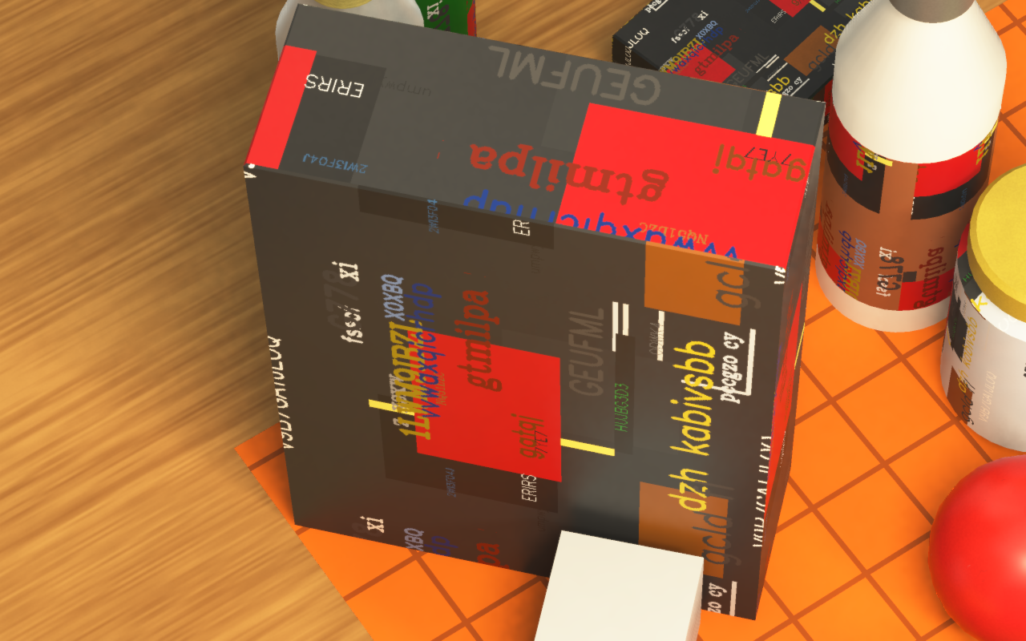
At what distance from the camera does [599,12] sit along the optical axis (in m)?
1.41

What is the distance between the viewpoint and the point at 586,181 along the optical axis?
1097 mm

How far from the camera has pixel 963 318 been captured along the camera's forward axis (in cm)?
126.2

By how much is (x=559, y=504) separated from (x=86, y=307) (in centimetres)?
21.3

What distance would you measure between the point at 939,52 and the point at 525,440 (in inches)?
7.27

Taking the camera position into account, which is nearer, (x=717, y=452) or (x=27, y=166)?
(x=717, y=452)

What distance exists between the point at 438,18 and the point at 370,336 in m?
0.20

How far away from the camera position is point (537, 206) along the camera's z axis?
3.586 ft

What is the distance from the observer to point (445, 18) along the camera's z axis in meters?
1.34

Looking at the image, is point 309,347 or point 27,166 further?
point 27,166

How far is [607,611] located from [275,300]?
0.16 meters

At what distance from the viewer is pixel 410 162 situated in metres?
1.10

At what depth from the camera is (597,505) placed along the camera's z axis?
48.44 inches

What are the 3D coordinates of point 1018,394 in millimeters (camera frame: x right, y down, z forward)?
(173, 25, 1269)

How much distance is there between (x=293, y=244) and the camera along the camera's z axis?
1.14m

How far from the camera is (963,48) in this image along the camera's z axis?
47.64 inches

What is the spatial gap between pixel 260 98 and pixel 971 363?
29.5 centimetres

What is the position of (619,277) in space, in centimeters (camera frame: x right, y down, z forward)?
(3.2, -1.3, 110.6)

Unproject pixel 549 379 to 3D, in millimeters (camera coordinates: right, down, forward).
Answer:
(11, 19, 1167)

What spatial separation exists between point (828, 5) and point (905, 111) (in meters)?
0.16
